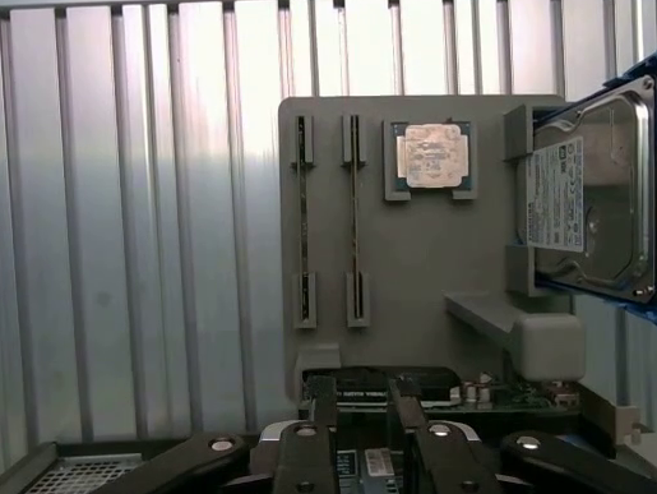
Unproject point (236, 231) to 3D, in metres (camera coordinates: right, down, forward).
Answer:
(-0.066, -0.011, 0.361)

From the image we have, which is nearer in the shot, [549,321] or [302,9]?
[549,321]

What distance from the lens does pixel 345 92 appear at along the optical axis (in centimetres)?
35.8

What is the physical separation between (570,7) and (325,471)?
0.387 metres

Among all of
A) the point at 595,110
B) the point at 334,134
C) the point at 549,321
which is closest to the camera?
the point at 549,321

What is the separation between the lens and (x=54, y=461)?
0.351 m

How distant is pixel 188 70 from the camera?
0.358m

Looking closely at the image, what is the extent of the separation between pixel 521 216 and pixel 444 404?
0.141 m

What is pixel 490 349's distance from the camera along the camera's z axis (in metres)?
0.357

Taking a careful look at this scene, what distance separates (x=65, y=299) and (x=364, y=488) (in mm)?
243

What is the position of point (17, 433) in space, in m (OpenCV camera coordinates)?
(-0.224, 0.134, 0.365)

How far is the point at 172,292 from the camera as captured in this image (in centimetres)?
36.3

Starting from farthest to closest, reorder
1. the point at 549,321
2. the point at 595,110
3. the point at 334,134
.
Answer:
the point at 334,134 → the point at 595,110 → the point at 549,321

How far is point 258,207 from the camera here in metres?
0.360

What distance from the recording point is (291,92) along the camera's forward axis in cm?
35.8

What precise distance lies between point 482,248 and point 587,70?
0.153 m

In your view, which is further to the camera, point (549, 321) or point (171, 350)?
point (171, 350)

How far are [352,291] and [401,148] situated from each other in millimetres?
102

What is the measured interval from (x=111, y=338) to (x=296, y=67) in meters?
0.236

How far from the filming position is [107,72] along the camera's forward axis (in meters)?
0.357

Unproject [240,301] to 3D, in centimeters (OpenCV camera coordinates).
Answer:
(-6.3, 3.9, 36.4)

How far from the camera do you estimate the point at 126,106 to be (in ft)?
1.175

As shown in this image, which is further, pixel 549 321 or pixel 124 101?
pixel 124 101
